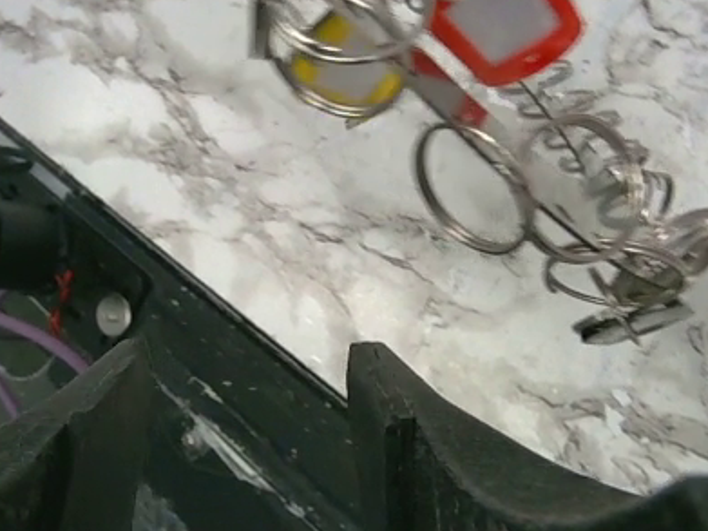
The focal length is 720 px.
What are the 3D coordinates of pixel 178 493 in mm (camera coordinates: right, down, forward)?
(-111, 143, 439)

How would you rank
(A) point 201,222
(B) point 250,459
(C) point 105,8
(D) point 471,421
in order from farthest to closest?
(C) point 105,8, (A) point 201,222, (B) point 250,459, (D) point 471,421

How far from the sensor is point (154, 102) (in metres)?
0.47

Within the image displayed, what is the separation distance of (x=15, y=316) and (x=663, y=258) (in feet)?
1.65

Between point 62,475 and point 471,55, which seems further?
point 471,55

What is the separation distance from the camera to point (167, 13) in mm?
471

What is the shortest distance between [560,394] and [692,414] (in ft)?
0.18

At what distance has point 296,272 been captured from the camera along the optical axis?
413 millimetres

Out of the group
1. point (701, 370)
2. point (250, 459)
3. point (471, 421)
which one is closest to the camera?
point (471, 421)

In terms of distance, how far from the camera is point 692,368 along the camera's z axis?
0.32 metres

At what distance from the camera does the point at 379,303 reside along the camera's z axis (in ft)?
1.27

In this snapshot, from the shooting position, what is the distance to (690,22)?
330mm

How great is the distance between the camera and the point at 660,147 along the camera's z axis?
33.2cm

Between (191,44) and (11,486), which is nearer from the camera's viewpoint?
(11,486)

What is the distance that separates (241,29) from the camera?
442 millimetres

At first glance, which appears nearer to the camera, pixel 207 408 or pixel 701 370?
pixel 701 370

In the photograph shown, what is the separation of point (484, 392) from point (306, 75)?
279mm

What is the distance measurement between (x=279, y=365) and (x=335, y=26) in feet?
1.07

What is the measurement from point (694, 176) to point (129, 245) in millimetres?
335

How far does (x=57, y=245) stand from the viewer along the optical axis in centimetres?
48.1

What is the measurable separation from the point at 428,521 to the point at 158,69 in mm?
447

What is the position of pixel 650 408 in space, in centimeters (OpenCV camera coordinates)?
(13.0, 6.3, 32.7)

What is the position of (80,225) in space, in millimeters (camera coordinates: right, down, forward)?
(-194, -28, 488)
